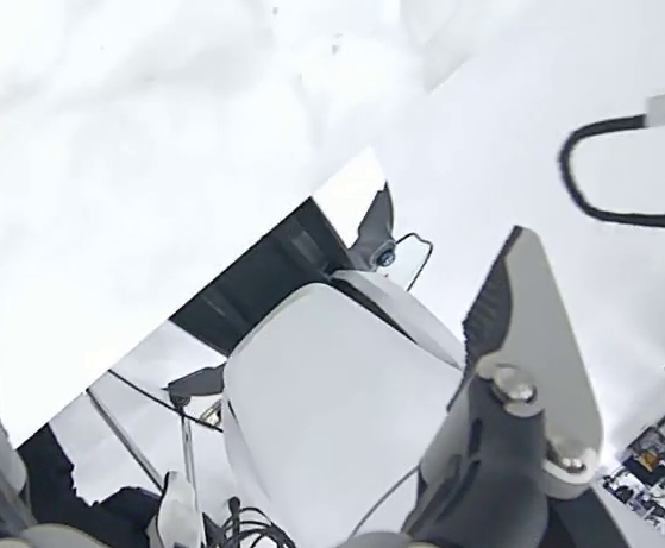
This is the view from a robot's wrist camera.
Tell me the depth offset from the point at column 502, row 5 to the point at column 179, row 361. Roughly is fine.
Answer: 62 cm
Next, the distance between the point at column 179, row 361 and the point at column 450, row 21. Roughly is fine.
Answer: 80 cm
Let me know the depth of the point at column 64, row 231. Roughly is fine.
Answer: 30 cm
